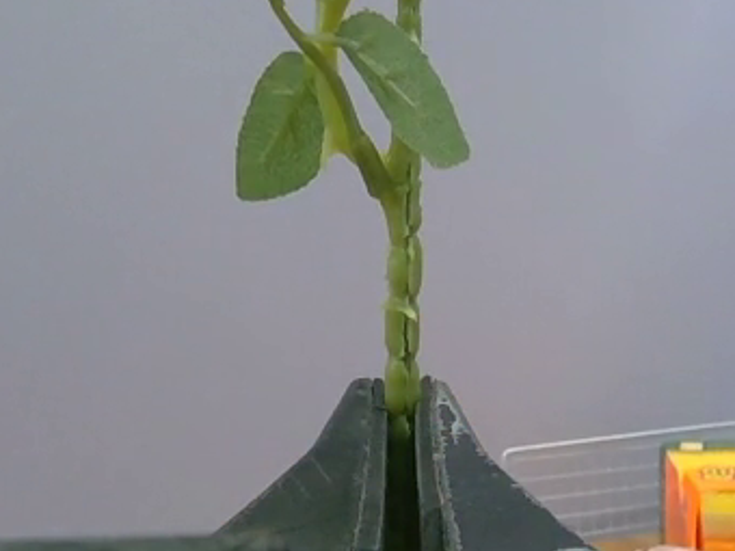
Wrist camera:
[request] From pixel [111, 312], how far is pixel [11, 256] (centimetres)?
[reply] 6.1
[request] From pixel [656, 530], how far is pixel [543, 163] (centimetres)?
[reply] 25.9
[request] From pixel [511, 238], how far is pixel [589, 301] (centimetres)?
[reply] 7.4
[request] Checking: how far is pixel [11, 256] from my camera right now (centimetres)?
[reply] 47.8
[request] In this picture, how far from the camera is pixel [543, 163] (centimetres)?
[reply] 57.5
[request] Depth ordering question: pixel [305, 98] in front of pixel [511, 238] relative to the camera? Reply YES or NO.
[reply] YES.
